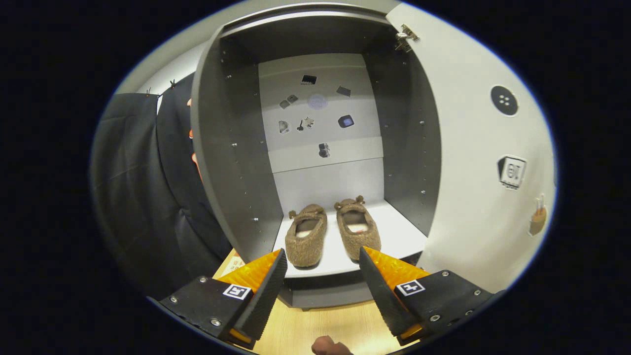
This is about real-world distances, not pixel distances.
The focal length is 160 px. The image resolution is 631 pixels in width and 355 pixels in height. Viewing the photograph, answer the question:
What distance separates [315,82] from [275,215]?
464mm

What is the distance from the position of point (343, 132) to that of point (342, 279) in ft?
1.627

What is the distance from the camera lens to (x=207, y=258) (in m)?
0.660

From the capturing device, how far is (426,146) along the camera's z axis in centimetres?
25.2

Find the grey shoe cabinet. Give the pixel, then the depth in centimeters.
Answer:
(222,162), 19.6 centimeters

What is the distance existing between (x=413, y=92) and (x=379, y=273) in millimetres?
342

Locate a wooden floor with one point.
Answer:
(321, 325)

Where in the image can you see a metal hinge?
[404, 35]

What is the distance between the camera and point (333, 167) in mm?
470

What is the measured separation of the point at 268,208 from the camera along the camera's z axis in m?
0.369

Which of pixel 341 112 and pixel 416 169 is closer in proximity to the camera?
pixel 416 169

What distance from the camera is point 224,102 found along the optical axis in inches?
7.69

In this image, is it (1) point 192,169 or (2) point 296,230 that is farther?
(1) point 192,169

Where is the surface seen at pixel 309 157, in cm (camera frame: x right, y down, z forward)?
(-3.0, -8.7, 45.6)

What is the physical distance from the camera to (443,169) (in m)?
0.201

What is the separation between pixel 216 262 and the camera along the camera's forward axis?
69.0 centimetres

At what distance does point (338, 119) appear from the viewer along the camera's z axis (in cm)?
43.4

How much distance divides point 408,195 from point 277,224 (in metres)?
0.349

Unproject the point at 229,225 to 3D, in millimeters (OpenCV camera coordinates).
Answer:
(-124, 64, 189)

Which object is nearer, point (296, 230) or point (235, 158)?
point (235, 158)
